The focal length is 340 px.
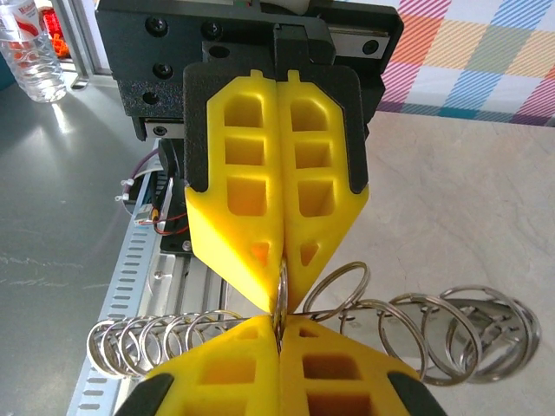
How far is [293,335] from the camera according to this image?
0.258 ft

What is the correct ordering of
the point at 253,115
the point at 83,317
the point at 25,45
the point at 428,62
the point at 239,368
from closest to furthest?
the point at 239,368 < the point at 253,115 < the point at 83,317 < the point at 25,45 < the point at 428,62

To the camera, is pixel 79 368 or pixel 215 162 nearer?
pixel 215 162

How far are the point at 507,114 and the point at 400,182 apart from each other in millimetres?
416

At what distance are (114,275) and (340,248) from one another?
0.944ft

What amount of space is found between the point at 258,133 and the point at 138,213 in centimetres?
40.8

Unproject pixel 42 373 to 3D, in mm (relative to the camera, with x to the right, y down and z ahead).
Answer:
(-227, 162, 333)

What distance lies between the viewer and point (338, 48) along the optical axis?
0.126 meters

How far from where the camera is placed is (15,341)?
0.348 meters

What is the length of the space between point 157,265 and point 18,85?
46.0 centimetres

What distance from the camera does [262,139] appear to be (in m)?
0.091

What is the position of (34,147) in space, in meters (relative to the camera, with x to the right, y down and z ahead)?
(-0.366, -0.094, 0.516)

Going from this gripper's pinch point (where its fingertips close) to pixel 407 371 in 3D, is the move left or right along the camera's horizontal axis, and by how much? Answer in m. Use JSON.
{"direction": "right", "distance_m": 0.024}

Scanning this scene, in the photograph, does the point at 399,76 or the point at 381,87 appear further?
the point at 399,76

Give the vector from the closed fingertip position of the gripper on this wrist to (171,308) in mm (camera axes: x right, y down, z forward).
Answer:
(-118, 78, 294)

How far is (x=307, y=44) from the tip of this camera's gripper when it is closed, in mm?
86

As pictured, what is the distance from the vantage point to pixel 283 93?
0.320 ft

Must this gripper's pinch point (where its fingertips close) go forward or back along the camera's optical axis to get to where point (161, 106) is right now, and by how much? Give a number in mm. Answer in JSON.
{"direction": "forward", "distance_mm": 31}

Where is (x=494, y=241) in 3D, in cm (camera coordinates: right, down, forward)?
(32.8, 4.8, 50.1)

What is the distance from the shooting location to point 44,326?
1.181ft

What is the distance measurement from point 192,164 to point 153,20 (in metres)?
0.052

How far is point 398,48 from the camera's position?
640mm

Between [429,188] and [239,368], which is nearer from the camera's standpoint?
[239,368]

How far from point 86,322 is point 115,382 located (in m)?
0.075

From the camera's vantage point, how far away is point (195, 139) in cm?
8.9

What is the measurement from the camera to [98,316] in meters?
0.373

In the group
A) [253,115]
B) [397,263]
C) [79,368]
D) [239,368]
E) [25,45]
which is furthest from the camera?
[25,45]
